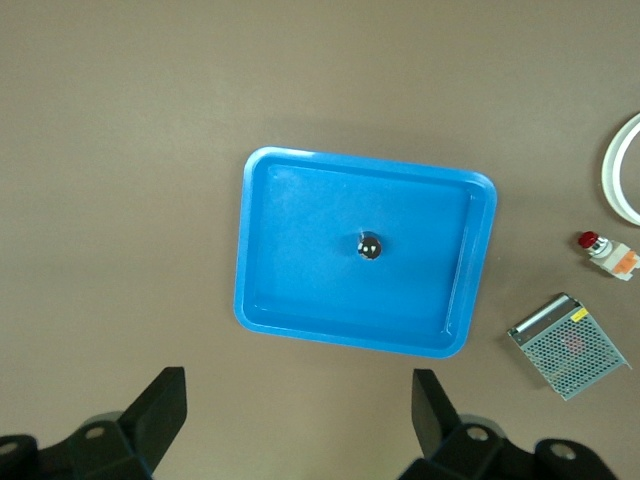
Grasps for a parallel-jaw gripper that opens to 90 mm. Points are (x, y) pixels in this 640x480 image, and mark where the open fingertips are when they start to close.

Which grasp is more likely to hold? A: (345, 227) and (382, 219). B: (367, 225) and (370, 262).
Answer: B

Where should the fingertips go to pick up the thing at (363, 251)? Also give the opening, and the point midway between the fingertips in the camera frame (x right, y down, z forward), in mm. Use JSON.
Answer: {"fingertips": [[350, 248], [386, 239]], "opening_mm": 51, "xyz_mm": [62, 0, 531]}

